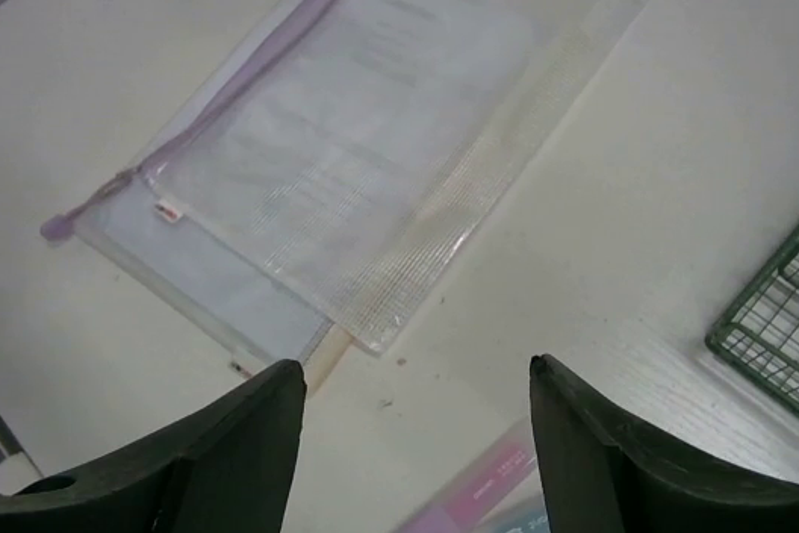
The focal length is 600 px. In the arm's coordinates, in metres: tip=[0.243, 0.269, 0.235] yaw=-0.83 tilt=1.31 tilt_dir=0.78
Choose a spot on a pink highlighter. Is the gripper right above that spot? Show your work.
Pink highlighter: at (456, 511)
Going straight down, the gripper lands at: (485, 482)
Gap right in the image ≈ -0.016 m
Gap up in the image ≈ -0.015 m
Image right, in the arm's axes = (cos(yaw), sin(yaw)) = (cos(-0.83), sin(-0.83)) = (0.675, -0.738)
Image up, in the arm's axes = (-sin(yaw), cos(yaw)) = (0.738, 0.675)
Move = gap right × image right + gap up × image up = -0.016 × (0.675, -0.738) + (-0.015) × (0.738, 0.675) = (-0.022, 0.002) m
Target = tip + move = (0.243, 0.269) + (-0.022, 0.002) = (0.221, 0.271) m
Distance to move = √((-0.022)² + 0.002²) = 0.022 m
Lined up (within 0.02 m)? 0.022 ≥ 0.02, so no
